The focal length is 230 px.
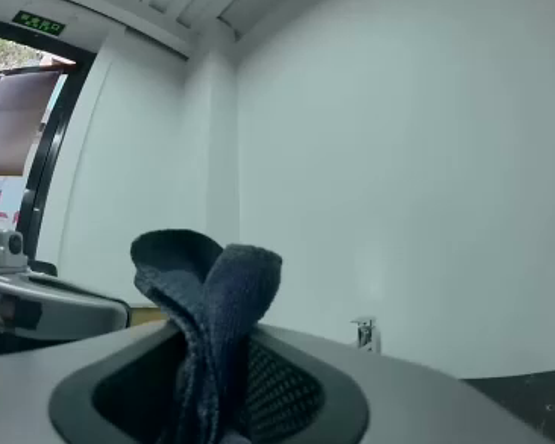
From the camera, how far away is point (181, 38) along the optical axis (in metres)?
1.298

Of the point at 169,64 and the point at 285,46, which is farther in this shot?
the point at 169,64

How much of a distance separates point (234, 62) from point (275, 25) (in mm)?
372

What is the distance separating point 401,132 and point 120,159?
118.7 centimetres

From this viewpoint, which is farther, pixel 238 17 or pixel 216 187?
pixel 238 17

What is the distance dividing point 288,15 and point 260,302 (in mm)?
1655

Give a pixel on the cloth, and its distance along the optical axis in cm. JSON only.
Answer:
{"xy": [206, 352], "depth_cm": 8.6}

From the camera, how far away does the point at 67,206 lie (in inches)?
27.60

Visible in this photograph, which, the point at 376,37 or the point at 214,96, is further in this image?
the point at 214,96

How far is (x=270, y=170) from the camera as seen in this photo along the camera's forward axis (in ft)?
3.292

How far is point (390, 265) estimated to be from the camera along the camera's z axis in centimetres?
66.0

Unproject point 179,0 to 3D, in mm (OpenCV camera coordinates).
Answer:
(-605, -1658, 1171)

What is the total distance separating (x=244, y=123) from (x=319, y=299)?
945 millimetres

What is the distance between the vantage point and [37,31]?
2.240ft

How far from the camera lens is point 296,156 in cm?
93.7

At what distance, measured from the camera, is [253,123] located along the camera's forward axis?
1137 mm

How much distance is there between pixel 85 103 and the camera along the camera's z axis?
0.809 meters

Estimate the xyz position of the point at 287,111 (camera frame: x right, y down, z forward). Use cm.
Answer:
(6.3, -50.7, 101.6)
